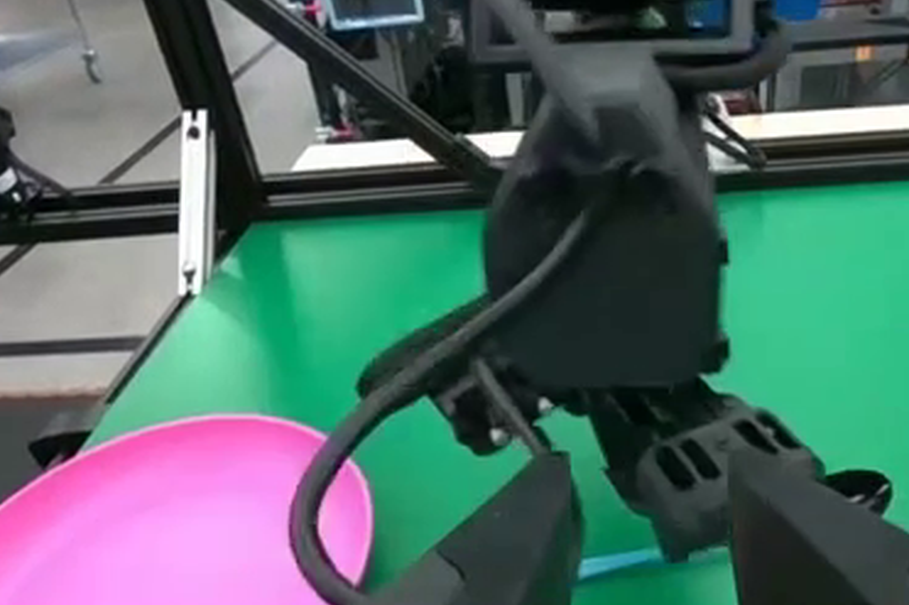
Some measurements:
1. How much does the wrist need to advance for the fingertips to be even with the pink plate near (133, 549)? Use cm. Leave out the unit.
22.9
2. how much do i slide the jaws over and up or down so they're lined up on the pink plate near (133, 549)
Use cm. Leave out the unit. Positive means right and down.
(-22.7, 17.4)
